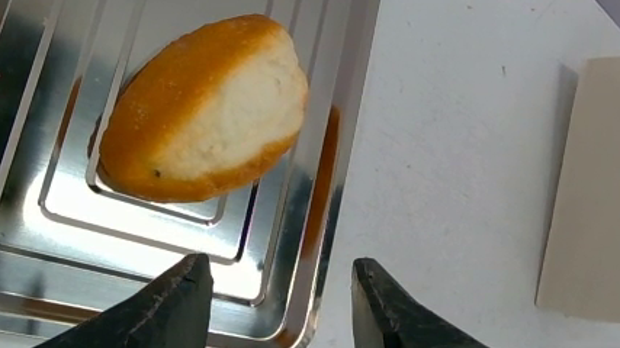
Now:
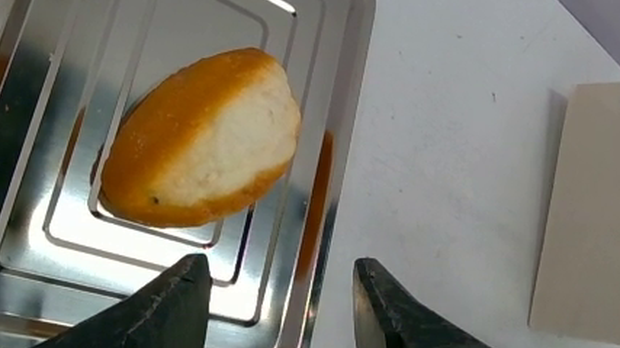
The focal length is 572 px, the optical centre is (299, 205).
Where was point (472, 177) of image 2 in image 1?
[481, 153]
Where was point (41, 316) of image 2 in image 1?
[37, 295]
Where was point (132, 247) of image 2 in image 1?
[133, 223]
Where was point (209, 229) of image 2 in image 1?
[213, 205]
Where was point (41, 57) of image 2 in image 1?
[34, 24]
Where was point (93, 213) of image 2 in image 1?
[91, 187]
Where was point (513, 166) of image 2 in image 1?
[522, 142]
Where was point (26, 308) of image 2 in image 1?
[22, 286]
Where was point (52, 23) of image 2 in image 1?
out of view
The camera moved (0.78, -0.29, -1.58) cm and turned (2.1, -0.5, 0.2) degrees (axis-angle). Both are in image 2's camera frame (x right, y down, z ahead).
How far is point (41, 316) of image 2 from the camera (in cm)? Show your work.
Match in image 1: (37, 295)
Lens distortion: small
Corrected for the turn = (37, 295) rotated by (-2.1, 0.5, -0.2) degrees = (42, 317)
Shift in x = 42 - 41 = 1 px, too small to triangulate
Depth by eye ≈ 33.0 cm
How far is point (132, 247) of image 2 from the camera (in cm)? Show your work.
Match in image 1: (133, 223)
Lens distortion: small
Corrected for the turn = (133, 223) rotated by (-2.1, 0.5, -0.2) degrees = (138, 245)
Shift in x = 138 - 132 = 6 px, too small to triangulate
Depth by eye ≈ 36.3 cm
